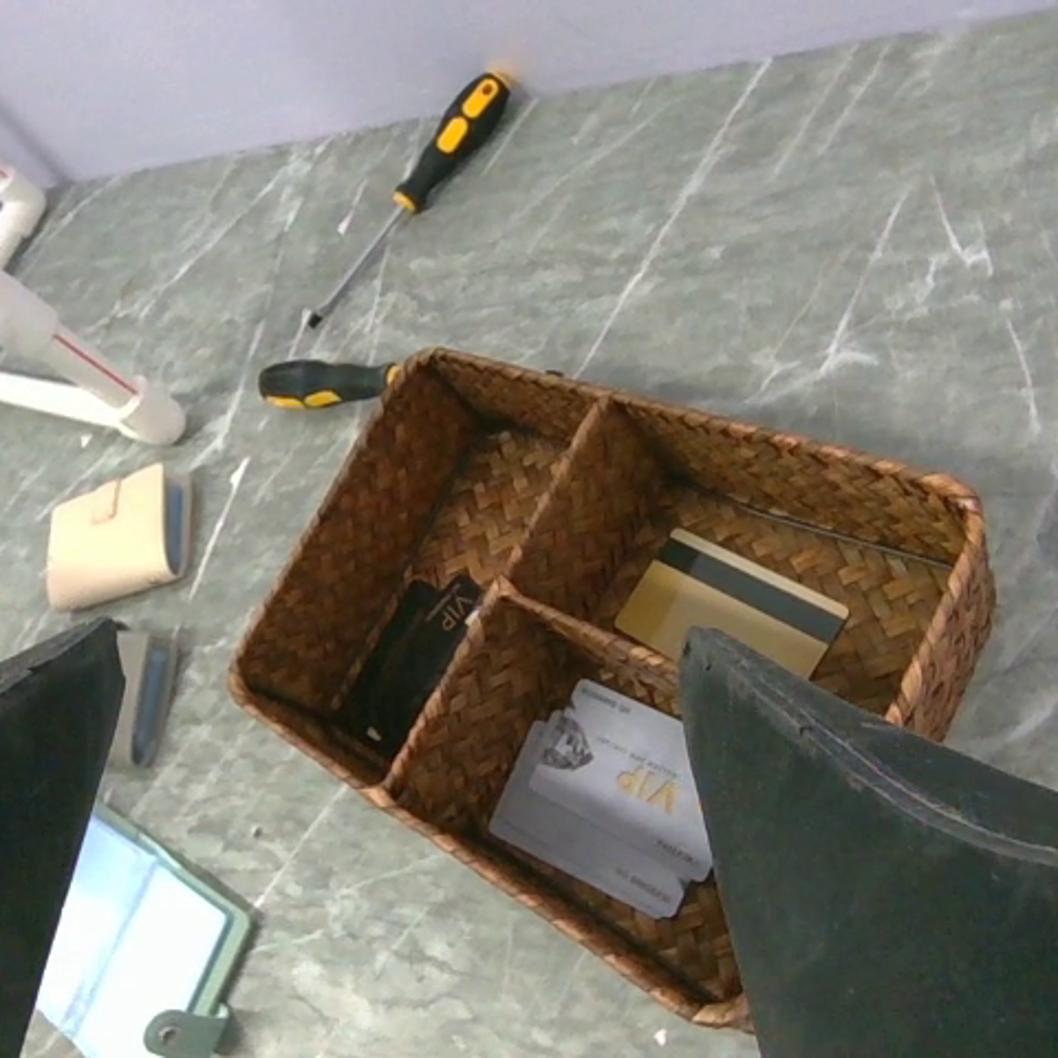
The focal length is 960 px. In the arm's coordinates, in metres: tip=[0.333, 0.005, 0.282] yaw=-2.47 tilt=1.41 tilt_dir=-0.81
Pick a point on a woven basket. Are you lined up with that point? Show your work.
Woven basket: at (514, 461)
Going straight down, the gripper lands at: (786, 891)
Error right in the picture ≈ -0.098 m
Error up in the picture ≈ 0.220 m
Picture right, in the arm's axes = (cos(yaw), sin(yaw)) = (cos(-2.47), sin(-2.47)) = (-0.783, -0.622)
Picture up, in the arm's axes = (-sin(yaw), cos(yaw)) = (0.622, -0.783)
Move = error right * picture right + error up * picture up = -0.098 * (-0.783, -0.622) + 0.220 * (0.622, -0.783) = (0.214, -0.111) m
New position = tip + move = (0.333, 0.005) + (0.214, -0.111) = (0.547, -0.106) m
Length of the move = sqrt(0.214^2 + (-0.111)^2) = 0.241 m
Lined up (within 0.02 m)? 0.241 >= 0.02, so no
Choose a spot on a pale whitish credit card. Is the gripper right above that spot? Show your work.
Pale whitish credit card: at (534, 825)
Going straight down, the gripper lands at: (786, 891)
Error right in the picture ≈ -0.099 m
Error up in the picture ≈ 0.034 m
Picture right, in the arm's axes = (cos(yaw), sin(yaw)) = (cos(-2.47), sin(-2.47)) = (-0.783, -0.622)
Picture up, in the arm's axes = (-sin(yaw), cos(yaw)) = (0.622, -0.783)
Move = error right * picture right + error up * picture up = -0.099 * (-0.783, -0.622) + 0.034 * (0.622, -0.783) = (0.099, 0.035) m
New position = tip + move = (0.333, 0.005) + (0.099, 0.035) = (0.432, 0.040) m
Length of the move = sqrt(0.099^2 + 0.035^2) = 0.105 m
Lined up (within 0.02 m)? 0.105 >= 0.02, so no
